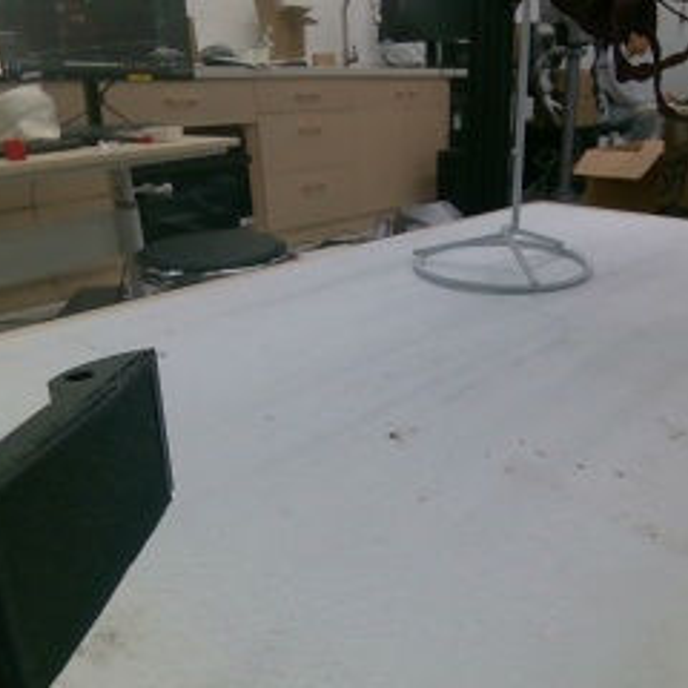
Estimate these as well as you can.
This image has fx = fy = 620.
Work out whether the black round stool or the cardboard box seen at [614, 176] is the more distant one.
cardboard box
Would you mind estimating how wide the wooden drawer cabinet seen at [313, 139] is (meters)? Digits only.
0.233
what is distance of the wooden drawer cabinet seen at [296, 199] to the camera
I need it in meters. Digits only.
3.000
